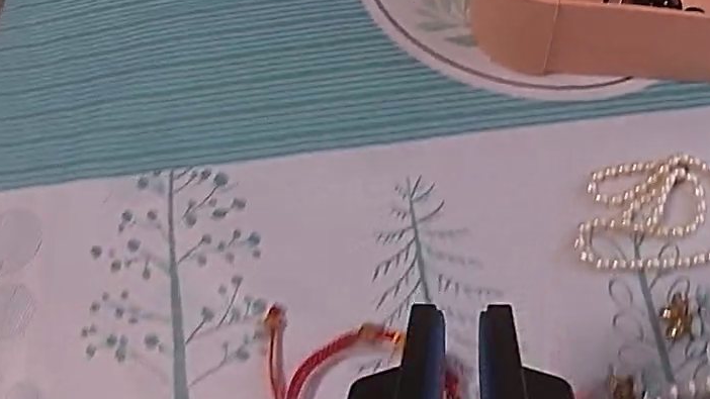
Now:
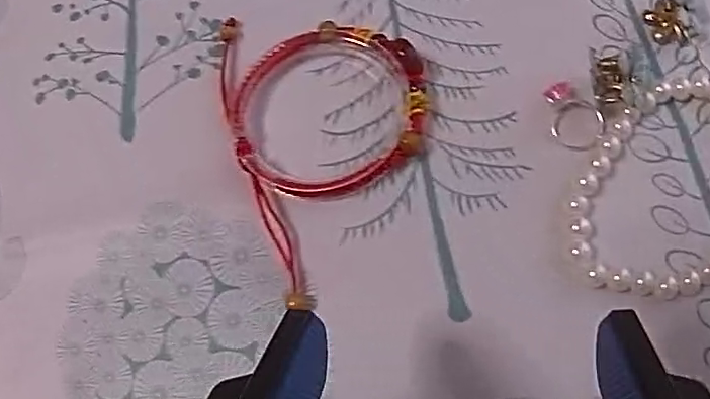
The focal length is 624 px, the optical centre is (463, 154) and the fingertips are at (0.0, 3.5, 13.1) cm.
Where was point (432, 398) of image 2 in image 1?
out of view
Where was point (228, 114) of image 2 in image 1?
out of view
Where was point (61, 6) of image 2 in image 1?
[100, 250]
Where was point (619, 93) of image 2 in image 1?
out of view
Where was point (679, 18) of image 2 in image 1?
[692, 314]
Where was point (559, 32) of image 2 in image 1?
[582, 337]
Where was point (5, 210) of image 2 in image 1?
out of view
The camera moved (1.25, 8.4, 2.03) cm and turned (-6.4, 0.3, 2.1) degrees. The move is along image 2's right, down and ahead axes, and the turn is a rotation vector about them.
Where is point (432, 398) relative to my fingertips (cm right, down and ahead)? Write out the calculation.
In image 1: out of view, so can't triangulate
Depth ~ 16.5 cm
Right of the camera ~ -0.9 cm
Down from the camera ~ 6.9 cm
Offset = (right, down, depth) - fingertips = (-0.9, 6.9, 16.5) - (0.0, 3.5, 13.1) = (-0.9, 3.4, 3.4) cm
Is that point where the fingertips would close? no
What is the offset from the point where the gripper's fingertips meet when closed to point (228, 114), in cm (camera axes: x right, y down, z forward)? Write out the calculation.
In image 1: out of view, so can't triangulate
Depth ~ 19.5 cm
Right of the camera ~ -7.7 cm
Down from the camera ~ -1.3 cm
Offset = (right, down, depth) - fingertips = (-7.7, -1.3, 19.5) - (0.0, 3.5, 13.1) = (-7.7, -4.8, 6.4) cm
Is that point where the fingertips would close? no
